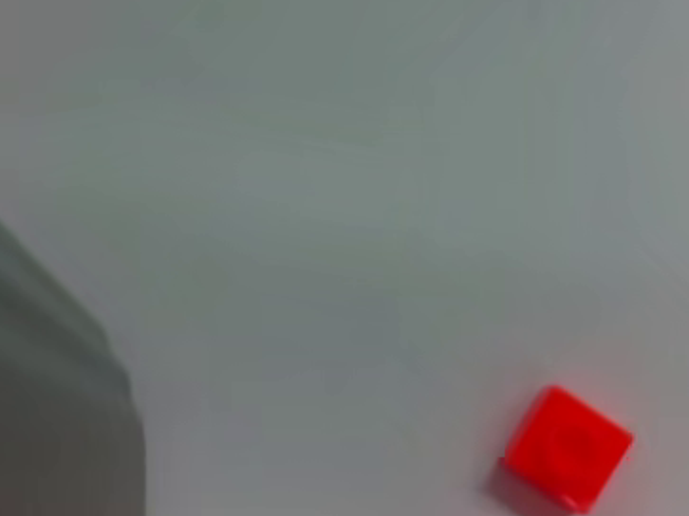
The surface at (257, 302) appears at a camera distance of 21.3 cm.
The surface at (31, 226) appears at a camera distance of 21.5 cm.
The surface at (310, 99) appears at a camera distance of 22.0 cm.
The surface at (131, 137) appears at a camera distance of 21.8 cm.
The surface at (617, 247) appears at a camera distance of 21.5 cm.
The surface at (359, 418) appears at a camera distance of 21.0 cm.
